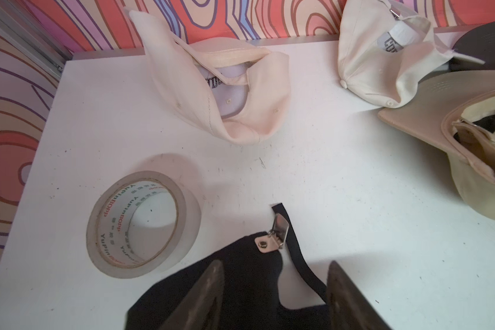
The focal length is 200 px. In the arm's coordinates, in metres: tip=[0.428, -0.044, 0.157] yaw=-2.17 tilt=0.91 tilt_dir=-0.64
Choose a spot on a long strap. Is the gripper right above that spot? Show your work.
Long strap: at (309, 277)
Where the gripper would land: (268, 264)
Error right in the image: about 0.046 m
Error up in the image: about -0.013 m
Image right, in the arm's axes = (cos(yaw), sin(yaw)) = (cos(-2.17), sin(-2.17)) = (-0.564, -0.826)
Image up, in the arm's axes = (-sin(yaw), cos(yaw)) = (0.826, -0.564)
Move = error right * image right + error up * image up = 0.046 * (-0.564, -0.826) + (-0.013) * (0.826, -0.564) = (-0.037, -0.031) m
New position = tip + move = (0.428, -0.044) + (-0.037, -0.031) = (0.391, -0.075) m
Length of the move = sqrt((-0.037)^2 + (-0.031)^2) = 0.048 m
Lined up (within 0.02 m)? 0.048 >= 0.02, so no
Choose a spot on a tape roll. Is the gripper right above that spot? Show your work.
Tape roll: at (144, 191)
Where the gripper would land: (268, 264)
Error right in the image: about -0.146 m
Error up in the image: about 0.074 m
Image right, in the arm's axes = (cos(yaw), sin(yaw)) = (cos(-2.17), sin(-2.17)) = (-0.564, -0.826)
Image up, in the arm's axes = (-sin(yaw), cos(yaw)) = (0.826, -0.564)
Move = error right * image right + error up * image up = -0.146 * (-0.564, -0.826) + 0.074 * (0.826, -0.564) = (0.143, 0.079) m
New position = tip + move = (0.428, -0.044) + (0.143, 0.079) = (0.571, 0.035) m
Length of the move = sqrt(0.143^2 + 0.079^2) = 0.163 m
Lined up (within 0.02 m)? 0.163 >= 0.02, so no
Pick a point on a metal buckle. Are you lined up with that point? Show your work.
Metal buckle: at (270, 242)
Where the gripper would land: (268, 264)
Error right in the image: about 0.003 m
Error up in the image: about 0.022 m
Image right, in the arm's axes = (cos(yaw), sin(yaw)) = (cos(-2.17), sin(-2.17)) = (-0.564, -0.826)
Image up, in the arm's axes = (-sin(yaw), cos(yaw)) = (0.826, -0.564)
Move = error right * image right + error up * image up = 0.003 * (-0.564, -0.826) + 0.022 * (0.826, -0.564) = (0.016, -0.015) m
New position = tip + move = (0.428, -0.044) + (0.016, -0.015) = (0.444, -0.059) m
Length of the move = sqrt(0.016^2 + (-0.015)^2) = 0.022 m
Lined up (within 0.02 m)? 0.022 >= 0.02, so no
